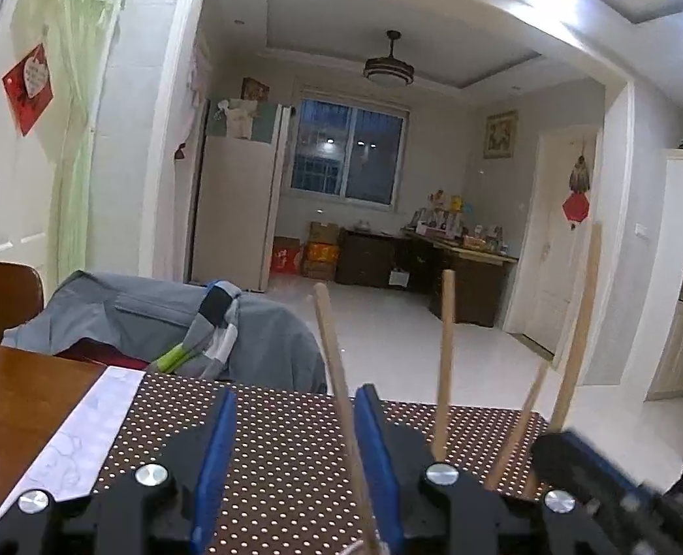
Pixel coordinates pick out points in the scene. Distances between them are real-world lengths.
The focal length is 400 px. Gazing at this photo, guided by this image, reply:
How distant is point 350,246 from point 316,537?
412.6cm

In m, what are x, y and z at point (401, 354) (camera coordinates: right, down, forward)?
(0.415, 0.525, 2.708)

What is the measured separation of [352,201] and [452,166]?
1.27 meters

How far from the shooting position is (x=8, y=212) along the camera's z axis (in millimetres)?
1246

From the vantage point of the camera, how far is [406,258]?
446.2 cm

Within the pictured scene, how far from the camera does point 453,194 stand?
14.969 ft

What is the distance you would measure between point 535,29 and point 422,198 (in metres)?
2.63

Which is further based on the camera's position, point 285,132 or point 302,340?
point 285,132

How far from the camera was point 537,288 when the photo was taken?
10.900 ft

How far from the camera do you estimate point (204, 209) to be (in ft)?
11.30

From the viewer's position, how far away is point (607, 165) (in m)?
2.41

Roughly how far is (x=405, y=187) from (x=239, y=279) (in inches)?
85.10

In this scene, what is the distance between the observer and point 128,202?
79.58 inches

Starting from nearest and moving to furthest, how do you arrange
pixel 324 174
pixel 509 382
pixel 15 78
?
pixel 15 78
pixel 509 382
pixel 324 174

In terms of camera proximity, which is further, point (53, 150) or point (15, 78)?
point (53, 150)

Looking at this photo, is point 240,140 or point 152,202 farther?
point 240,140

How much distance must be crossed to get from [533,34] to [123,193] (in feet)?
9.13

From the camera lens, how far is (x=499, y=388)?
7.534 ft

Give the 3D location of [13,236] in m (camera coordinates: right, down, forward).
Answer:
(-1.409, -0.204, 1.311)

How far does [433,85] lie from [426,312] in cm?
255.1

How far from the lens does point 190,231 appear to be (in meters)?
3.42

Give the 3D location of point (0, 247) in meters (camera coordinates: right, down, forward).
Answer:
(-1.384, -0.147, 1.206)

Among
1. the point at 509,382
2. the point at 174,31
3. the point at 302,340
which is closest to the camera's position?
the point at 302,340
